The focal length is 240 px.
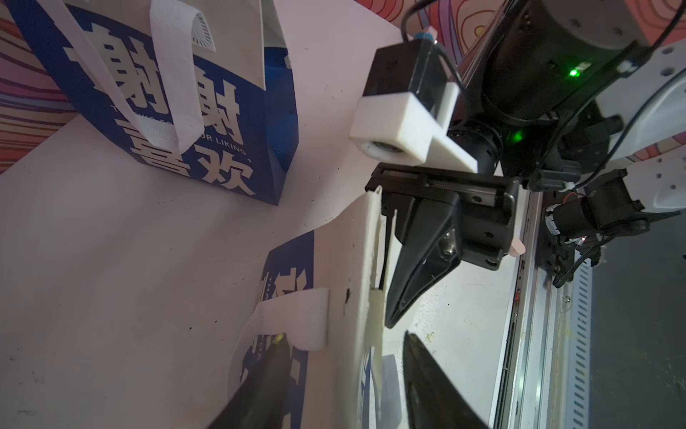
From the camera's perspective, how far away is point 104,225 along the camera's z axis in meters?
0.306

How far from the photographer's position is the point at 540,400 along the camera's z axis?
1.157ft

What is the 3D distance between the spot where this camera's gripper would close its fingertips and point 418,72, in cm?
11.0

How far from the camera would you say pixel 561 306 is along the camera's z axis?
1.350ft

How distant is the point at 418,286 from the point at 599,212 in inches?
15.75

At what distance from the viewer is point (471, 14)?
527mm

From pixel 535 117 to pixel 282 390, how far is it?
0.231m

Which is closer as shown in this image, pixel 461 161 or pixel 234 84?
pixel 461 161

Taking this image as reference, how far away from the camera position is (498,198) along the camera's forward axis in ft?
0.497

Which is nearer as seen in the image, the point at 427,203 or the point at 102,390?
the point at 427,203

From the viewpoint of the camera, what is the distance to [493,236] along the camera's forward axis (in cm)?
16.7

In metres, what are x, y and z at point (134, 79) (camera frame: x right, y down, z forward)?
(-0.189, -0.111, 0.216)

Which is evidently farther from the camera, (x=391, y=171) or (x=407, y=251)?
(x=391, y=171)

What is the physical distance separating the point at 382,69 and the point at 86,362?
0.397m

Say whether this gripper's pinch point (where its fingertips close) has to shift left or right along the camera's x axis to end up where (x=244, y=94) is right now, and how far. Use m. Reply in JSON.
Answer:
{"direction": "left", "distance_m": 0.080}

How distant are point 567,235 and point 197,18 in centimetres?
59.4

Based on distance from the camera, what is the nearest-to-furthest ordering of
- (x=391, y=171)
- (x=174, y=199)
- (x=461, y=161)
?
(x=461, y=161)
(x=391, y=171)
(x=174, y=199)

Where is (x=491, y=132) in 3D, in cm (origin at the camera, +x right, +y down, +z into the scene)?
(11.6, -5.7, 18.9)

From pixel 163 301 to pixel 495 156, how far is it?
1.256 ft

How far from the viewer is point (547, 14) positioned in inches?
5.21

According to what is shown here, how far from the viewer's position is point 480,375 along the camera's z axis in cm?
34.7

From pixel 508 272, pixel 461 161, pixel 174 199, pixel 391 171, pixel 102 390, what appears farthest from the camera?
pixel 508 272

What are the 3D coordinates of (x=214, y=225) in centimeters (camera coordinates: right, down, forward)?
(-18.1, 1.9, 33.4)

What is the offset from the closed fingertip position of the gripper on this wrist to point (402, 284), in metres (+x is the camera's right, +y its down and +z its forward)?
(0.037, -0.007, 0.058)

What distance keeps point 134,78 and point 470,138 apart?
293mm

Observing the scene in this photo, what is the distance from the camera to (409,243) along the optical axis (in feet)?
0.518

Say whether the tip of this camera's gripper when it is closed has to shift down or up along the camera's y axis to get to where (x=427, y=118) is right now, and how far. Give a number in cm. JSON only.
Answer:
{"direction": "up", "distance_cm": 9.0}
